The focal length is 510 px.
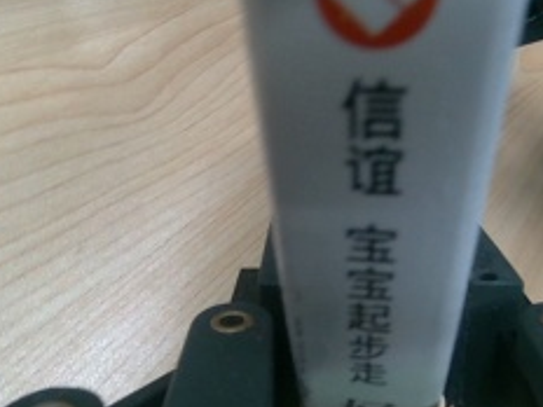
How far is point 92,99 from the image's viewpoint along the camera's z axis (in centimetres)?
18.9

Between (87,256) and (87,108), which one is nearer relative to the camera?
(87,256)

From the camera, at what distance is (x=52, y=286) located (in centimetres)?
14.2

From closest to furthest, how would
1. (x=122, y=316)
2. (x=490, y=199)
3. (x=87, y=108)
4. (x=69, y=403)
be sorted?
(x=69, y=403), (x=122, y=316), (x=87, y=108), (x=490, y=199)

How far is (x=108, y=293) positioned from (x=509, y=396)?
0.357ft

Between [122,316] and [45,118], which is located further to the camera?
[45,118]

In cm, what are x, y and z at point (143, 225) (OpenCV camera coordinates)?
(-4.0, 0.7, 16.3)

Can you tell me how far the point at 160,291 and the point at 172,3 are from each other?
0.15 meters

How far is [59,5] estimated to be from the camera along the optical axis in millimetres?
217

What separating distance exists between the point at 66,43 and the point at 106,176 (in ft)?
0.23

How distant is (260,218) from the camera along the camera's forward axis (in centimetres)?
17.9

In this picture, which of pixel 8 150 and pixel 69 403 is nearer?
pixel 69 403

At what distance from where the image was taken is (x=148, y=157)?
7.11 inches

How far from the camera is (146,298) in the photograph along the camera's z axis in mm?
148

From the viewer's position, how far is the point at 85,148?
0.572 ft

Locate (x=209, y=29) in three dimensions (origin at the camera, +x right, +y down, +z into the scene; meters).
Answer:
(-0.028, -0.082, 0.242)

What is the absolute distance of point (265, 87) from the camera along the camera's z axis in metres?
0.04

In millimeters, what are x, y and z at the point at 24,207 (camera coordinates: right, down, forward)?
(-72, 1, 154)

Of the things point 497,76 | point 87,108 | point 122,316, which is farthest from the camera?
point 87,108

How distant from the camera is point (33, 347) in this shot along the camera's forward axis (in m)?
0.13

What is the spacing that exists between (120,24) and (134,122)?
2.34 inches

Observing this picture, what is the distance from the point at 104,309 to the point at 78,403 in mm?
83

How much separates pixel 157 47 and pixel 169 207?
86 millimetres
